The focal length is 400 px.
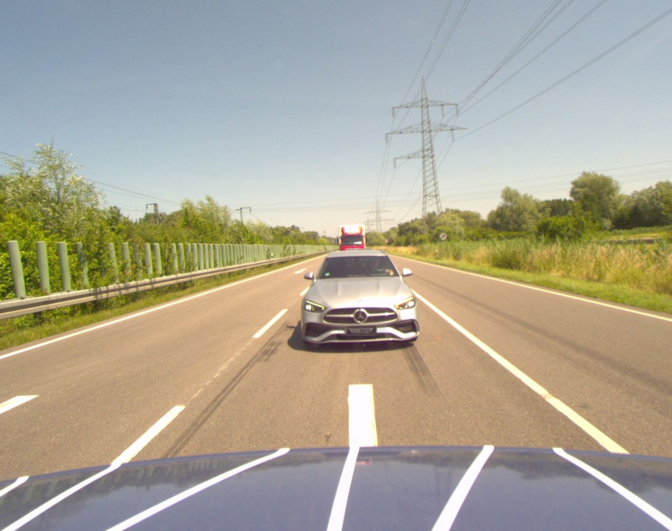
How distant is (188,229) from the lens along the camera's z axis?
2384 cm

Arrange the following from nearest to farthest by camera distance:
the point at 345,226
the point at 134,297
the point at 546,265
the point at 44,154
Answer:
1. the point at 134,297
2. the point at 44,154
3. the point at 546,265
4. the point at 345,226

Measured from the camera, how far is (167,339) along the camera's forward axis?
7973mm

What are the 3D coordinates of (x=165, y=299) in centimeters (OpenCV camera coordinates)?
(-581, 114, 1397)

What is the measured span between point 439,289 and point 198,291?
9.50 metres

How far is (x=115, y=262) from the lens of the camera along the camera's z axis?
1208 cm

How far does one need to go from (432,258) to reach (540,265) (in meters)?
20.1

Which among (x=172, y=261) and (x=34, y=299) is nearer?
(x=34, y=299)

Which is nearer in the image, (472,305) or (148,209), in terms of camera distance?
(472,305)

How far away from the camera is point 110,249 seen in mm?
11858

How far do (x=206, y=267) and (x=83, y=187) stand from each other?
5857 millimetres

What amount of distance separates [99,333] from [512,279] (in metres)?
13.7

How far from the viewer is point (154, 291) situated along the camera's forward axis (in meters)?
13.5

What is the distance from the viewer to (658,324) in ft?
23.5

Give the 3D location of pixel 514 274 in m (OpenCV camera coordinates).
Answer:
(7.71, 0.38, 16.78)

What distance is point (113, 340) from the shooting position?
8.16 meters

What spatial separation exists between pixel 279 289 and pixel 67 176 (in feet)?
27.0

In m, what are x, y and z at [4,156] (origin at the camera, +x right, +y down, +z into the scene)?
(-14.47, -4.80, 17.89)

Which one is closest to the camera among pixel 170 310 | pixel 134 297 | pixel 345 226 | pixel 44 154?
pixel 170 310

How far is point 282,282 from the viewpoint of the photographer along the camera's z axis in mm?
19514

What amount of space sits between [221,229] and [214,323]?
24023mm

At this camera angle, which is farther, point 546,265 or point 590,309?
point 546,265

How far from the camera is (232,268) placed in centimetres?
2180
